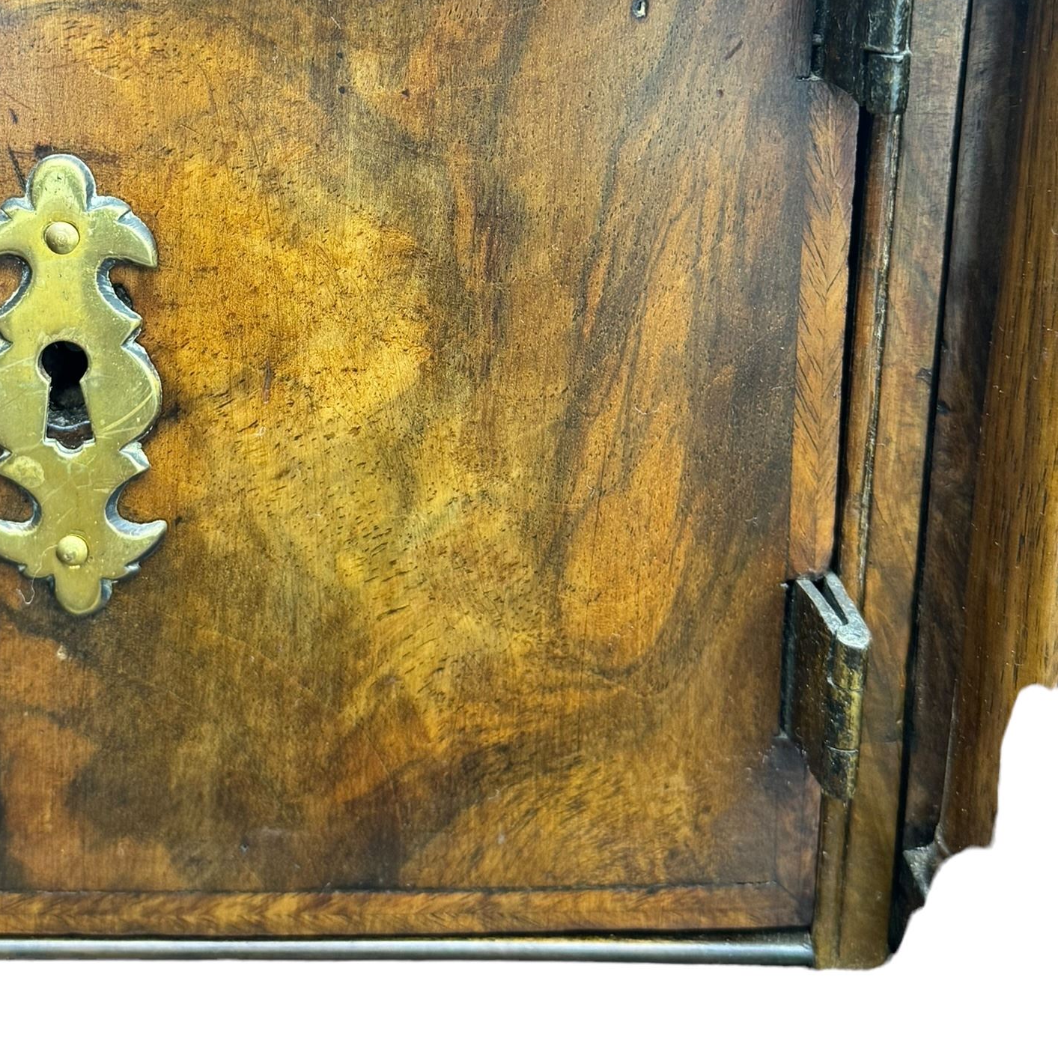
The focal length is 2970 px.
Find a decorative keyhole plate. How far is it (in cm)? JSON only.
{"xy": [104, 384], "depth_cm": 45.0}
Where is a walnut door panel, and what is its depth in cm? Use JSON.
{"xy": [371, 260], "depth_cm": 44.8}
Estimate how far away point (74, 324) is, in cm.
44.8
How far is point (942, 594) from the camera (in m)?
0.465
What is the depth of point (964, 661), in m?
0.461
